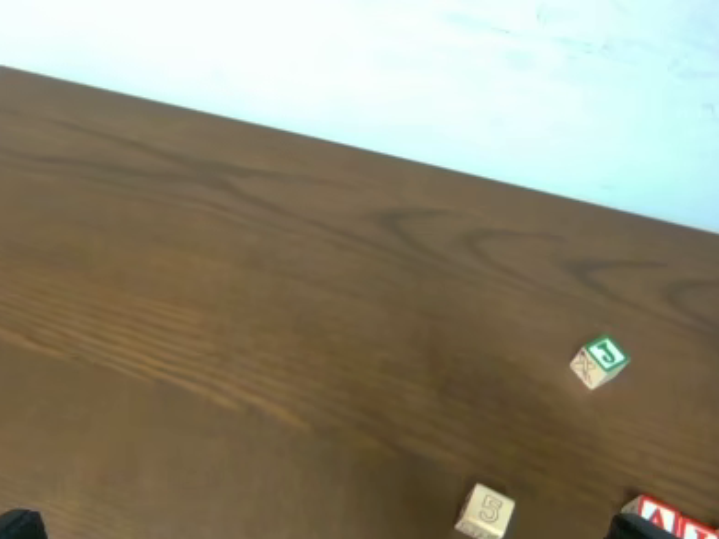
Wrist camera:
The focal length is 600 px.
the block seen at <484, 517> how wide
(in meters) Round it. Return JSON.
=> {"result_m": 0.03}
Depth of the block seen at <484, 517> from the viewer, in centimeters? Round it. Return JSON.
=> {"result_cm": 42}
